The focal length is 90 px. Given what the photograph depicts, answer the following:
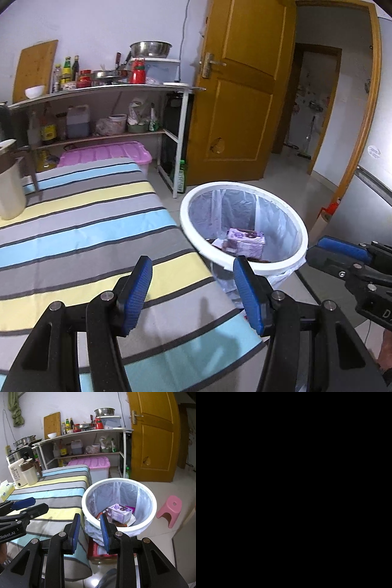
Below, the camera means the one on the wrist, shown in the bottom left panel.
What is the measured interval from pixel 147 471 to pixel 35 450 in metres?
1.552

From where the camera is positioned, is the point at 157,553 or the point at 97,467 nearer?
the point at 157,553

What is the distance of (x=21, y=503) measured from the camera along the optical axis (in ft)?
0.465

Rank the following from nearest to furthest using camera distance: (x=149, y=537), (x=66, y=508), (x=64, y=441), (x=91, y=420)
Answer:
(x=66, y=508) < (x=149, y=537) < (x=91, y=420) < (x=64, y=441)

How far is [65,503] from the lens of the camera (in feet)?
0.954

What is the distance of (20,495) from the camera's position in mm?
352

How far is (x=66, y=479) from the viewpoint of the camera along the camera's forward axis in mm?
424

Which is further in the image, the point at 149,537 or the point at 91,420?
the point at 91,420

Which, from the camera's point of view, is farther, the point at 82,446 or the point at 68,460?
the point at 68,460

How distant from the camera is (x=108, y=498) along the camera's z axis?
40.1cm

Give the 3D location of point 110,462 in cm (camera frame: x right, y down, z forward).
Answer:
(20.9, -44.5, 145.3)

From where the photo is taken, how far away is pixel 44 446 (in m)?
1.004

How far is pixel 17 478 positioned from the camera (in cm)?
38.9

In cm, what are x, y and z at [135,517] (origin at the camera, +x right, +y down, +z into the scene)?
(15.3, 10.9, 34.6)

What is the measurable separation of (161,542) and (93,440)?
1.511 meters

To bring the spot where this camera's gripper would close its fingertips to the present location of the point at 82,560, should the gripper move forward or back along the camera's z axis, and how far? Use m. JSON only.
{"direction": "forward", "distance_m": 0.056}

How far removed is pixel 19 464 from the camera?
352 millimetres

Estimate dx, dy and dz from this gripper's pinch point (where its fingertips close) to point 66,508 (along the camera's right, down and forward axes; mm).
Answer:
(-87, 15, 144)

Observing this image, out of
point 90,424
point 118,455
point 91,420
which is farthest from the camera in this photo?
point 118,455

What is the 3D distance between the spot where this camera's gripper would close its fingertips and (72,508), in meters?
0.156

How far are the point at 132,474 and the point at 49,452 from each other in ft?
4.050

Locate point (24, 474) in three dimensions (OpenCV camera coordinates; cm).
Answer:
(-38.2, -8.6, 37.1)

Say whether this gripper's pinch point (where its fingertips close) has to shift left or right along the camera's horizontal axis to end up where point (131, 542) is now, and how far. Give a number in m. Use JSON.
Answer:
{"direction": "right", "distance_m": 0.039}

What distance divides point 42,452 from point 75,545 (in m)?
1.254

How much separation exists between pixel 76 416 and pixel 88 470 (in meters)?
1.130

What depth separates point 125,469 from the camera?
106.5 cm

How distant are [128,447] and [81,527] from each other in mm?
1179
